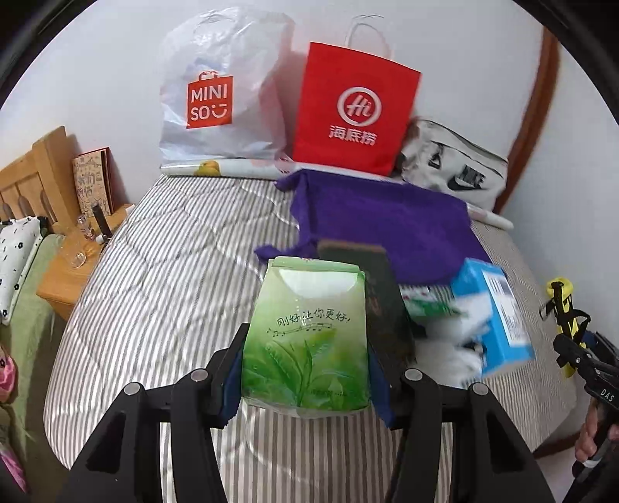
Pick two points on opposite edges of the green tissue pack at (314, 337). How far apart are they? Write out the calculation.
Physical size ≈ 5.2 cm
Opposite edges: (246, 336), (365, 339)
Apparent size = √((365 - 246)² + (339 - 336)²) = 119 px
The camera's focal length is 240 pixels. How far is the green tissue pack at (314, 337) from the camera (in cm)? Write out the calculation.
Distance from the camera = focal length · physical size / apparent size = 240 · 5.2 / 119 = 10.5 cm
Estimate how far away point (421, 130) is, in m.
0.424
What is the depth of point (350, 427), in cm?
17.9
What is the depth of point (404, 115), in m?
0.381
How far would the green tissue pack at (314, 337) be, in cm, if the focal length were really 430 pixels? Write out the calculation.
Distance from the camera = focal length · physical size / apparent size = 430 · 5.2 / 119 = 18.8 cm
